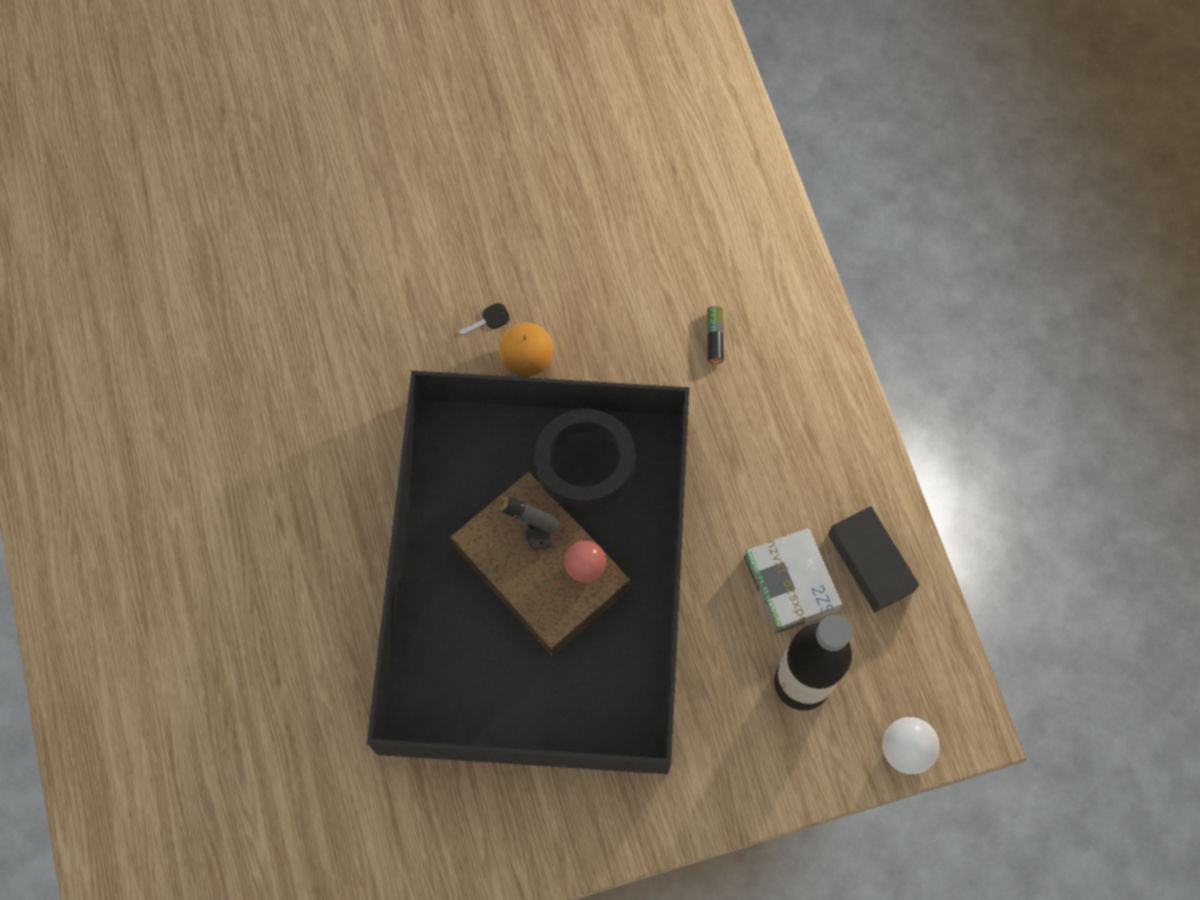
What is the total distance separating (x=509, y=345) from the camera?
1636 millimetres

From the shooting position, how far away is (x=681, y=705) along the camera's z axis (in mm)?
1549

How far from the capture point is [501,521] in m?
1.574

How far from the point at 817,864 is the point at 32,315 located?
1.398 meters

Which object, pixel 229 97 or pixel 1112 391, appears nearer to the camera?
pixel 229 97

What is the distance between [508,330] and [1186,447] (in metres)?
1.420

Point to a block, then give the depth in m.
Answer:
(873,559), 1.570 m

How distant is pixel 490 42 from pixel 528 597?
721mm

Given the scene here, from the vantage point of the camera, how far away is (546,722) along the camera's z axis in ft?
5.051

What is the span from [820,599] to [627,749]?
0.837 ft

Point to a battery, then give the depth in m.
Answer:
[529, 514], 1.537 m

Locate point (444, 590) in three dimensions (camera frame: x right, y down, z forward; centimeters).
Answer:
(-16.6, 15.0, 158.9)

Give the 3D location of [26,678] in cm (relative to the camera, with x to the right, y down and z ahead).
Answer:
(-60.2, 24.0, 155.8)

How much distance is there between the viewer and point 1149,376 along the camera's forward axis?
258.0 cm

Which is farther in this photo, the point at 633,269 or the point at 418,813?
the point at 633,269

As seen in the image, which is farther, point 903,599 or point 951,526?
point 951,526

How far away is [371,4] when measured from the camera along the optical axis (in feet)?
6.084

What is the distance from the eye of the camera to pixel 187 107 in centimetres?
180.2

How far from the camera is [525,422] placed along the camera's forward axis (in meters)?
1.656
